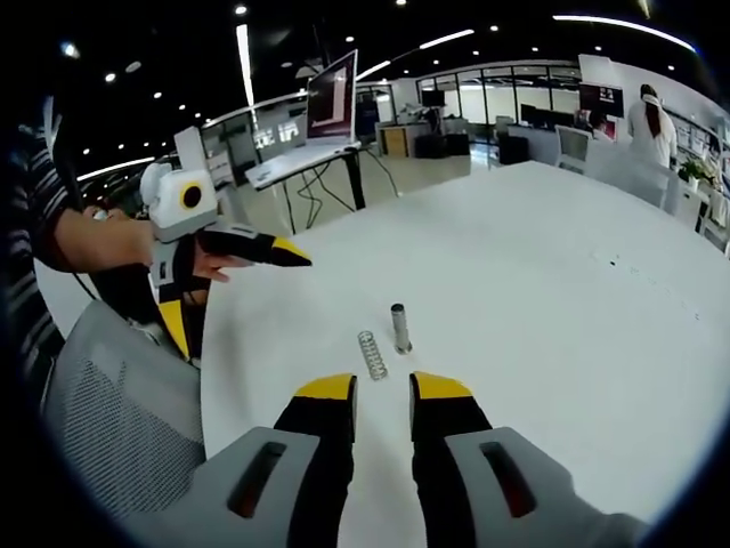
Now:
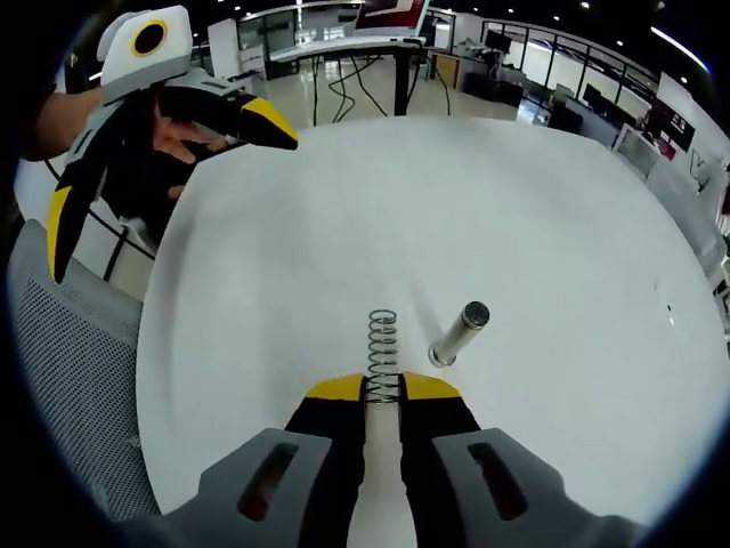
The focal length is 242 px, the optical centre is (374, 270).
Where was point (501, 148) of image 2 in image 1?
[438, 212]
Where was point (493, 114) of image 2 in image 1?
[448, 170]
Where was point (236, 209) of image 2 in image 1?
[262, 304]
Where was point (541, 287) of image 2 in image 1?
[471, 296]
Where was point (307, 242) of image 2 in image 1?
[317, 313]
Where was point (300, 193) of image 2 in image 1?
[304, 286]
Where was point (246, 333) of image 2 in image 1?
[291, 369]
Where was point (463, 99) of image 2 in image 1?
[418, 164]
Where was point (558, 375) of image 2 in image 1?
[495, 341]
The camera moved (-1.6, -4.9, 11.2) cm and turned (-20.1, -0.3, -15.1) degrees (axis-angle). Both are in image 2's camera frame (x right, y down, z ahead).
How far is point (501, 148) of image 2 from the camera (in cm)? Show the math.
Same point in image 1: (438, 212)
Lens distortion: too large to triangulate
Depth ≈ 31.1 cm
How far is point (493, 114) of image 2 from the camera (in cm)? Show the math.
Same point in image 1: (448, 170)
Lens distortion: too large to triangulate
Depth ≈ 283.1 cm
